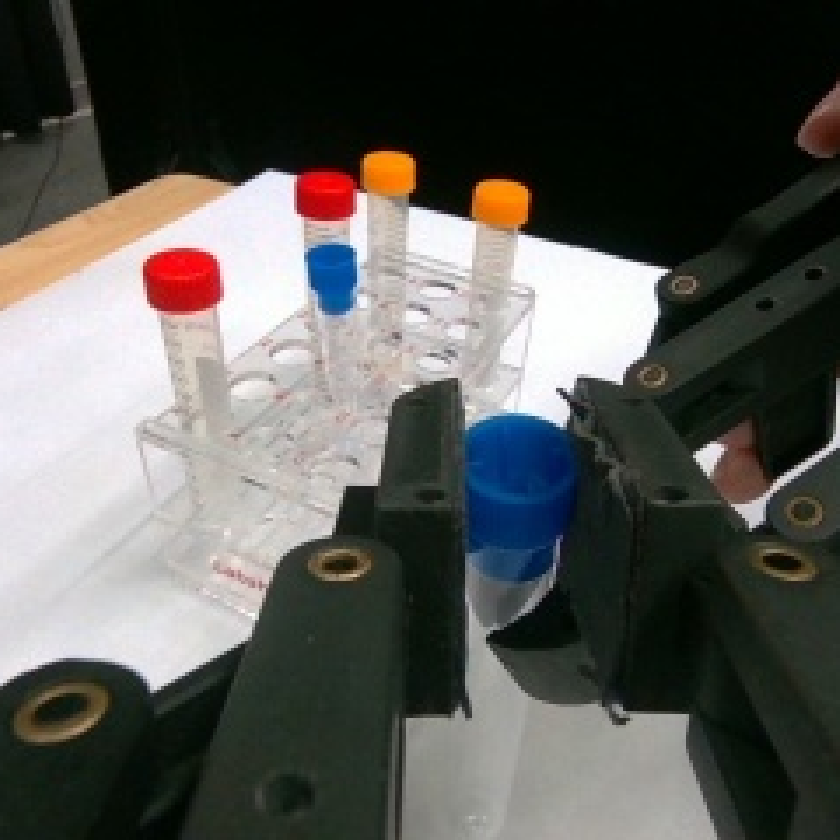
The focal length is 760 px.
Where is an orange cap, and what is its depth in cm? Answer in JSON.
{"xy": [502, 201], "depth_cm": 28.4}
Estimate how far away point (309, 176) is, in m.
0.265
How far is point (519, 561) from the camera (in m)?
0.101
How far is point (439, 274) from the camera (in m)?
0.335
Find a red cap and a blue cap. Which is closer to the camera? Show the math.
Red cap: at (183, 278), depth ≈ 20.8 cm
Blue cap: at (519, 449), depth ≈ 10.3 cm
Comparison: 10.3 < 20.8
Closer: blue cap
